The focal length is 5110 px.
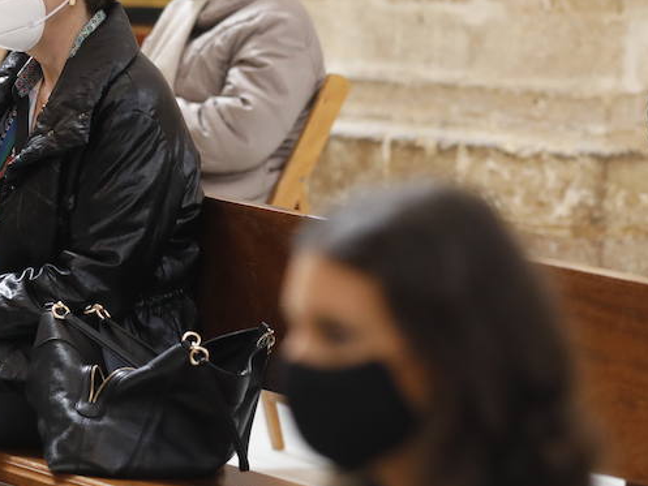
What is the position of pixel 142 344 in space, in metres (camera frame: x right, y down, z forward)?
(-0.30, 0.17, 8.47)

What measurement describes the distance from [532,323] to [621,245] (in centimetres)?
1176

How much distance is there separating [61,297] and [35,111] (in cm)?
55

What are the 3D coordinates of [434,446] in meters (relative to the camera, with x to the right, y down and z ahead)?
(0.08, 0.15, 3.78)

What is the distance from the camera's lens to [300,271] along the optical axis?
13.0ft

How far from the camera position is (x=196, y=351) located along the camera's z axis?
8.03 meters

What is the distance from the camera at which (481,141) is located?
15.8m

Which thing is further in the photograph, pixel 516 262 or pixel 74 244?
pixel 74 244

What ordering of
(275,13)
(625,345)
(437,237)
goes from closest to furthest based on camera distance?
(437,237)
(625,345)
(275,13)

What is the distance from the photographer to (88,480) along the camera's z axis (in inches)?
316

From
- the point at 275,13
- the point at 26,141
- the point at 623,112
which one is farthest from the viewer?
the point at 623,112

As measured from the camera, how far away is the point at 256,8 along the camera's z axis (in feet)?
39.0

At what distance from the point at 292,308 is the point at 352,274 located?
6.5 inches

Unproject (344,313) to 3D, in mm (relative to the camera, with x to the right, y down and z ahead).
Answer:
(16, 54, 3886)

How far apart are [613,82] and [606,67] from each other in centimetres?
5

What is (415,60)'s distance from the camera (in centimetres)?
1627

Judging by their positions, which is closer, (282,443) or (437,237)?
(437,237)

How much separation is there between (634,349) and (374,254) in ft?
11.6

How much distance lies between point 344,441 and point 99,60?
15.4 ft

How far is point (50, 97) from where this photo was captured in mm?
8603

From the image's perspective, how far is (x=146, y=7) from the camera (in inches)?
690

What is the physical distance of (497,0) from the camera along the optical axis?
15927 millimetres

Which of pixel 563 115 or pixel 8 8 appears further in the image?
pixel 563 115
